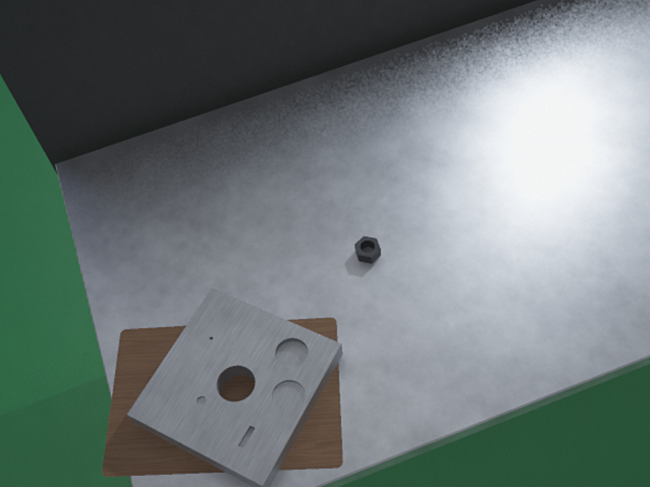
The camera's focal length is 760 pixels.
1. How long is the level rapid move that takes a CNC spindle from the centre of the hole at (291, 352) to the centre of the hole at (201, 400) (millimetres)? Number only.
126
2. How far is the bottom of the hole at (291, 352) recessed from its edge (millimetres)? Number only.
9
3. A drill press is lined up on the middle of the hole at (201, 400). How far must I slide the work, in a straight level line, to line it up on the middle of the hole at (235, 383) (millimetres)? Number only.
47
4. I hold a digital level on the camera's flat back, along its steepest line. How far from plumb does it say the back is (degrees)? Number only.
55
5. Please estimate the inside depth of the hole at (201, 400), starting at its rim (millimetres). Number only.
3
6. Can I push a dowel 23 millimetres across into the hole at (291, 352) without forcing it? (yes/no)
Yes
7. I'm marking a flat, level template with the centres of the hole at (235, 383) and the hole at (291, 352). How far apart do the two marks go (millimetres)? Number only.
79
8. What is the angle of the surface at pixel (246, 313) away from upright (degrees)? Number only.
90
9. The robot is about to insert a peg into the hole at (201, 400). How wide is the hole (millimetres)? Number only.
12
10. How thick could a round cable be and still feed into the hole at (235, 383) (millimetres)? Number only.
49
